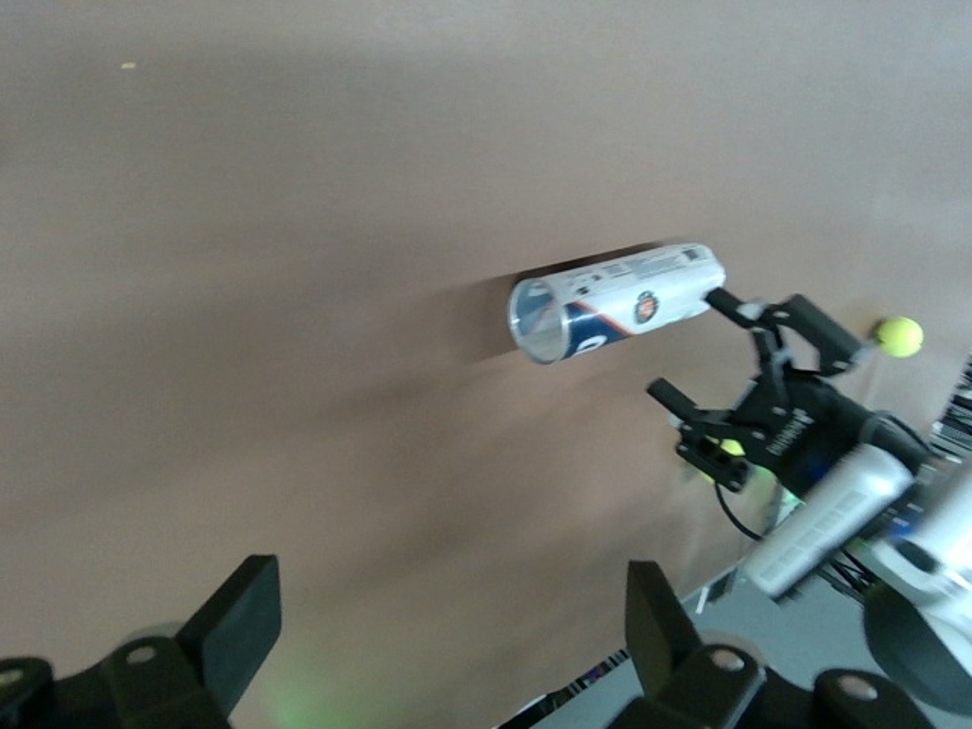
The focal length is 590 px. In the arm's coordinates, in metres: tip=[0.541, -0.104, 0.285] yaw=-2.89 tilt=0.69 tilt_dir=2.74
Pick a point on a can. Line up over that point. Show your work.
Can: at (571, 312)
Spot straight below the gripper: (226, 297)
Gap right in the image ≈ 0.243 m
Gap up in the image ≈ -0.049 m
Image right, in the arm's axes = (cos(yaw), sin(yaw)) = (cos(-2.89), sin(-2.89)) = (-0.969, -0.249)
Image up, in the arm's axes = (-sin(yaw), cos(yaw)) = (0.249, -0.969)
Move = gap right × image right + gap up × image up = 0.243 × (-0.969, -0.249) + (-0.049) × (0.249, -0.969) = (-0.248, -0.013) m
Target = tip + move = (0.541, -0.104) + (-0.248, -0.013) = (0.293, -0.117) m
Distance to move = √((-0.248)² + (-0.013)²) = 0.248 m
Lined up to begin with (within 0.02 m)? 0.248 ≥ 0.02, so no
